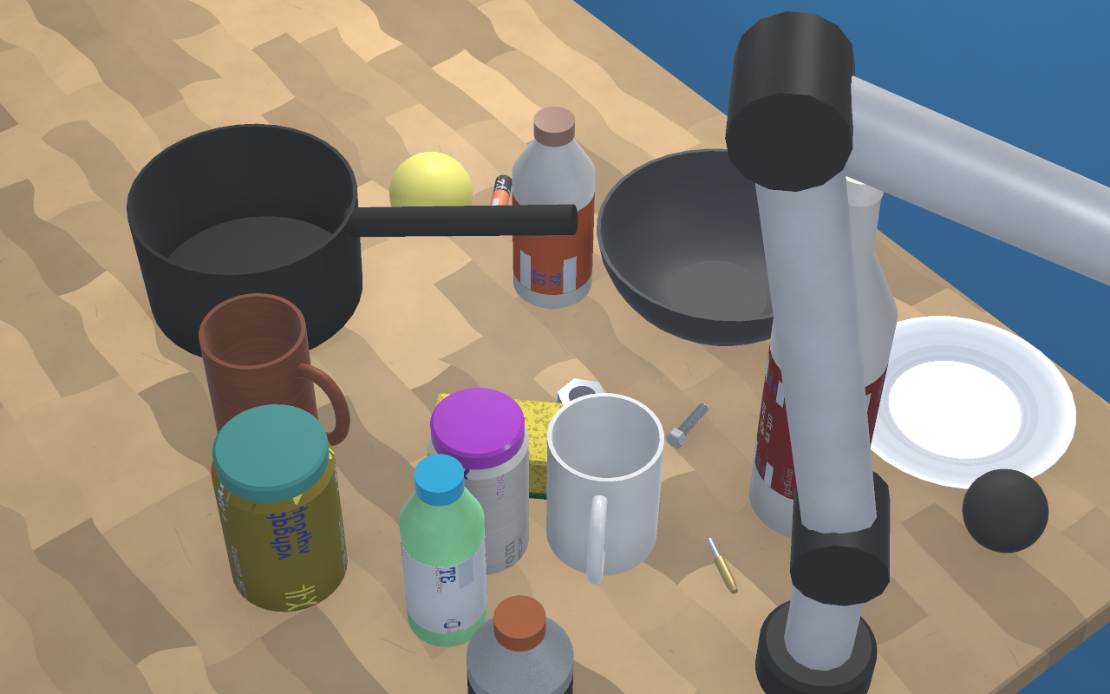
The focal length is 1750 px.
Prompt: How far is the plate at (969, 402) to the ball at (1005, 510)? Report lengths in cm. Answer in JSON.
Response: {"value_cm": 15}

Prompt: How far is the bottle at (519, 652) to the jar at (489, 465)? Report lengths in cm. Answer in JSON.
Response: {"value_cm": 14}

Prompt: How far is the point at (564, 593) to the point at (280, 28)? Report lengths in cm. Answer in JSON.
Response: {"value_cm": 68}

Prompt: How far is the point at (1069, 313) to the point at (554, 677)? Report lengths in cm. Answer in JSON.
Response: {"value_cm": 80}

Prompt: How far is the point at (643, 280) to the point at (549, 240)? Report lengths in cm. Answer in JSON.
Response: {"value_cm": 10}

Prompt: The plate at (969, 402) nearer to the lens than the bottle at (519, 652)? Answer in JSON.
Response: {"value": false}

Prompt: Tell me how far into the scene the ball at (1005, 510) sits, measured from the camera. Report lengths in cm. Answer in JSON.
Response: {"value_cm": 115}

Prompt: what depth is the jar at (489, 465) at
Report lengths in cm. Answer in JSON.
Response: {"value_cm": 109}

